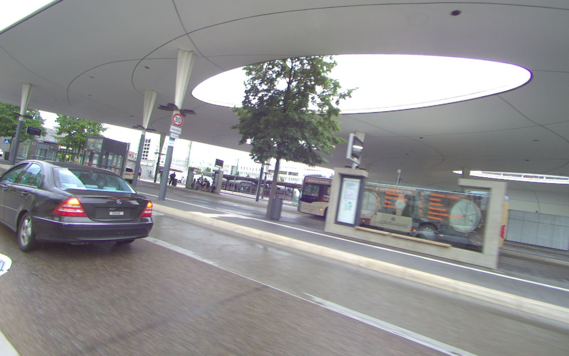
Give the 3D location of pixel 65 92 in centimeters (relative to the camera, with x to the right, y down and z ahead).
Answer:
(-1988, -812, 2642)

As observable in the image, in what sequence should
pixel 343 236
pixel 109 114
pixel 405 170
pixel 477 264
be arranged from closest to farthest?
1. pixel 477 264
2. pixel 343 236
3. pixel 109 114
4. pixel 405 170

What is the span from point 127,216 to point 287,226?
749cm

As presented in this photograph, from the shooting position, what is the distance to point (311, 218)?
799 inches

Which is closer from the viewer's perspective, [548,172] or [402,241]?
[402,241]

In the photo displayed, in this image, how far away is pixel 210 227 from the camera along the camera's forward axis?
9.27 meters

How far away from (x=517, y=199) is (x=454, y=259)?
1489 inches

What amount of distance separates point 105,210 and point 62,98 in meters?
32.5

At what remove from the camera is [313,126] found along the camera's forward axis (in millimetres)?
14075

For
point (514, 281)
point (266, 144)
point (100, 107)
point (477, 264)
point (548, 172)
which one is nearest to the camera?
point (514, 281)

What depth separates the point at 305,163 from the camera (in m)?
16.3

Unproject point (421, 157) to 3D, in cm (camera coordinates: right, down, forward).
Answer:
(1311, -268, 2823)

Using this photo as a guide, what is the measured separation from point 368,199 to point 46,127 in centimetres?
7658

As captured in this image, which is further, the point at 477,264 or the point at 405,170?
the point at 405,170

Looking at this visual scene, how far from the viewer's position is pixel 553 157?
2136cm

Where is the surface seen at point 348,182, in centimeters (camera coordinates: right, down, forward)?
(248, -12, 1164)

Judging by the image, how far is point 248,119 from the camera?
16.3m

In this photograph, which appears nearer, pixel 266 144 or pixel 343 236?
pixel 343 236

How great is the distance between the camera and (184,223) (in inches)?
373

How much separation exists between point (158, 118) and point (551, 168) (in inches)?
1441

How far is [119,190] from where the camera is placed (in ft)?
16.6

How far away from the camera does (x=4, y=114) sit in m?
50.5

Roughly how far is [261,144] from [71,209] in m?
9.38
